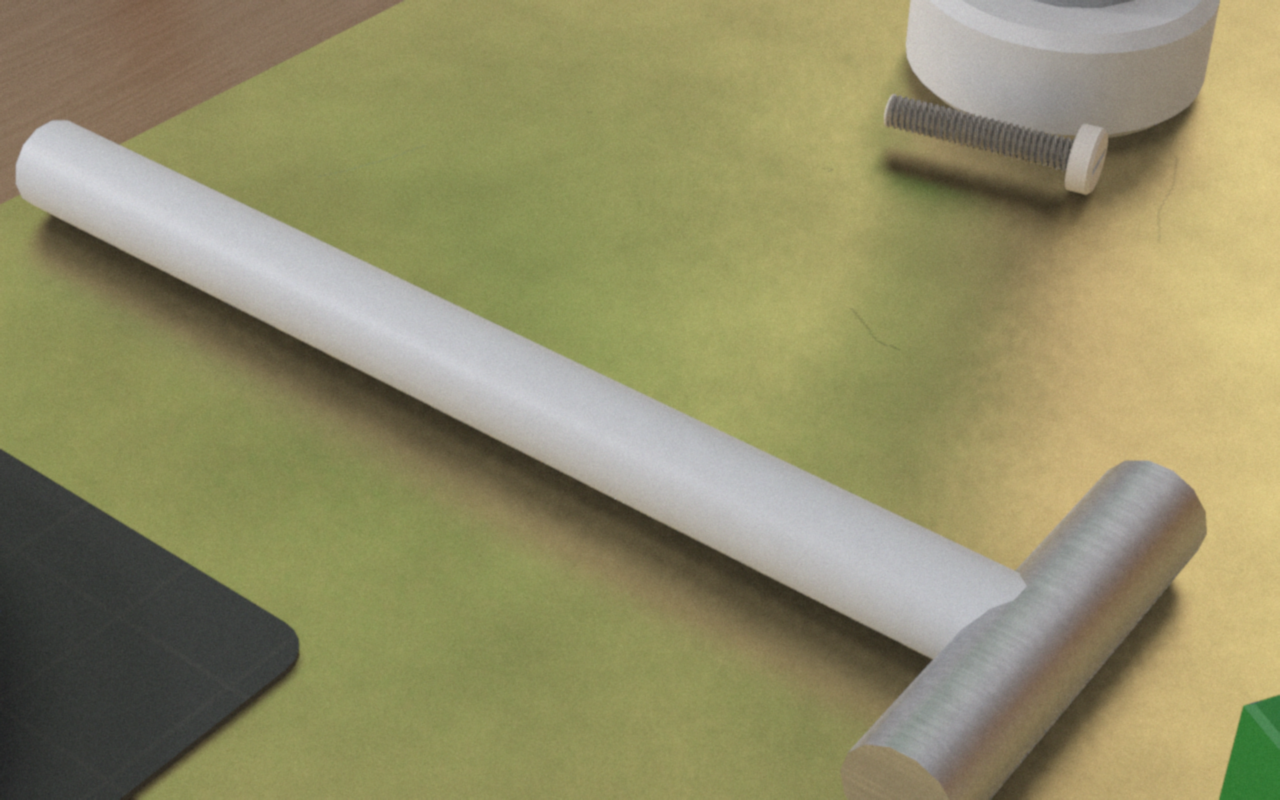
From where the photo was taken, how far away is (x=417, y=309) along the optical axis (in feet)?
1.834

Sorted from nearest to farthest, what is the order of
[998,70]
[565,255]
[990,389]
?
1. [990,389]
2. [565,255]
3. [998,70]

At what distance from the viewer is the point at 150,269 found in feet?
2.013

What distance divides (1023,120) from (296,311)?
0.741 ft

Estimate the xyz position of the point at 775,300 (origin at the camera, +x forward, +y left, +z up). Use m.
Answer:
(0.608, -0.036, 0.026)

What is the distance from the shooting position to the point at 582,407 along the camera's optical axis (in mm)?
533

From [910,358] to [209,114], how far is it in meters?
0.225

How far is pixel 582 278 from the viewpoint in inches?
24.19

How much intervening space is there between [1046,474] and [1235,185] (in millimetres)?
147

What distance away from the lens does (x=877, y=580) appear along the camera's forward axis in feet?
1.622

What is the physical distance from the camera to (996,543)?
1.755 ft

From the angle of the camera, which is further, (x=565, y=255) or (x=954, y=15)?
(x=954, y=15)

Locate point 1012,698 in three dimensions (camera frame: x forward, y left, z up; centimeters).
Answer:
(46.2, -7.5, -6.0)

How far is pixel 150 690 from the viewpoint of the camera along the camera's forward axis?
49.0cm

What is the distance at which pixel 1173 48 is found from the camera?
0.660m

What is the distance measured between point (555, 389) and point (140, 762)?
12.9 centimetres

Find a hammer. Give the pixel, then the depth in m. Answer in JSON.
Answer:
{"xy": [689, 475], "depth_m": 0.517}
